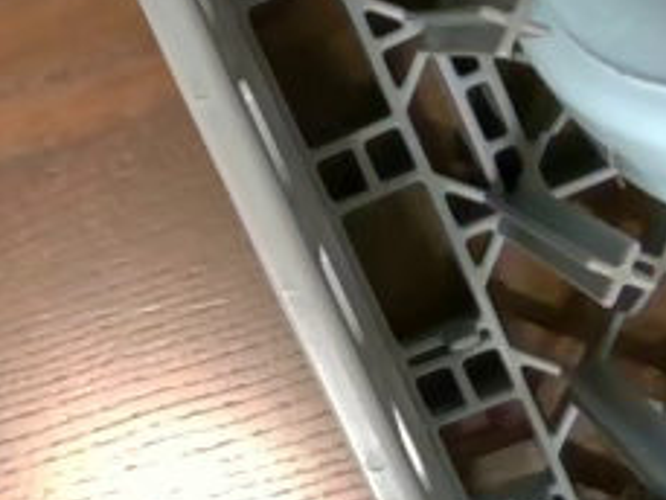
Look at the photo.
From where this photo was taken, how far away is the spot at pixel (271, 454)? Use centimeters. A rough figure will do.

It's about 30 cm away.

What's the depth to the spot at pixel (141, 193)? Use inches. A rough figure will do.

The spot at pixel (141, 193) sits about 11 in away.

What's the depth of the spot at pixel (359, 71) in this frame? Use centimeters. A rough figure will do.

About 26 cm from the camera.

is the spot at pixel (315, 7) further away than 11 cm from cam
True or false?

true

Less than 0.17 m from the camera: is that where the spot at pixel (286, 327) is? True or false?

false

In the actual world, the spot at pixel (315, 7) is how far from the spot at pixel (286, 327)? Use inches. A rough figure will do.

I get 4 in.

